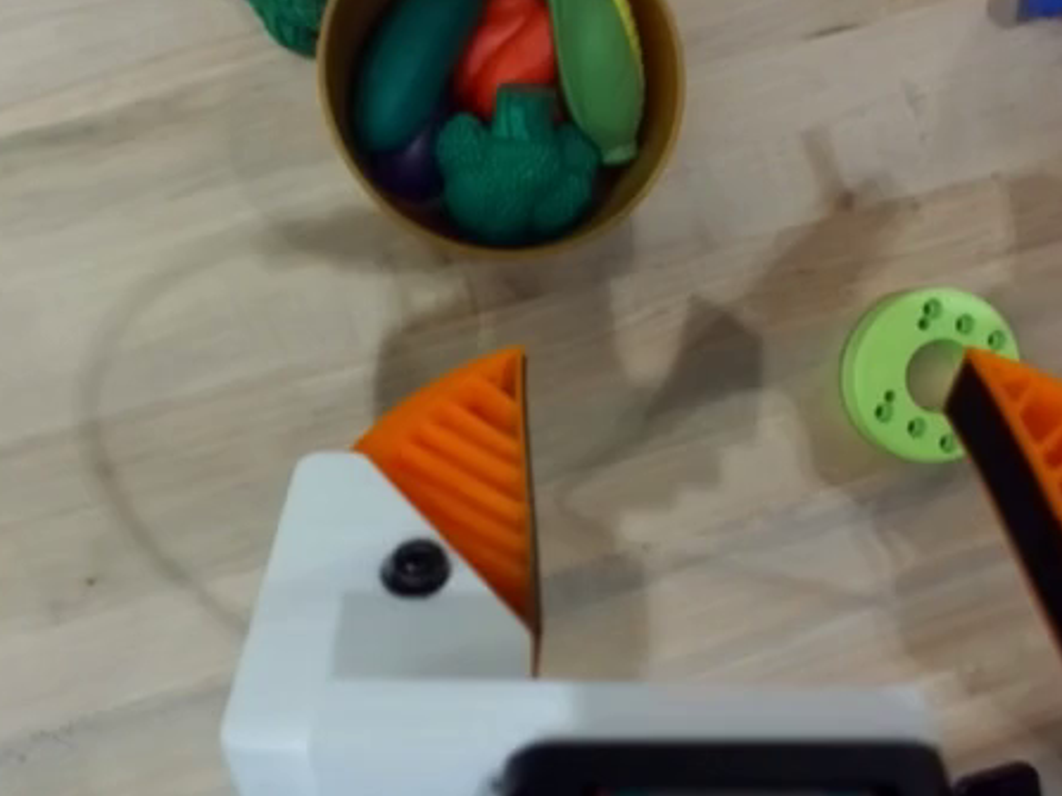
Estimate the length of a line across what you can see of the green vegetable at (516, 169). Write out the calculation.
Actual span ≈ 6.1 cm
Opposite edges: (452, 217), (574, 127)
Apparent span = √((574 - 452)² + (217 - 127)²) = 152 px
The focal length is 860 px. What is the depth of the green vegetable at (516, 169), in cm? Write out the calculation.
Depth = focal length × actual span / apparent span = 860 × 6.1 / 152 = 34.5 cm
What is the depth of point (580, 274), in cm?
42.9
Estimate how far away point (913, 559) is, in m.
0.461
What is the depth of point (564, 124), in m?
0.352
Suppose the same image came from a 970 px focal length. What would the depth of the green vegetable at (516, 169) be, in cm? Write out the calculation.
Depth = focal length × actual span / apparent span = 970 × 6.1 / 152 = 38.9 cm
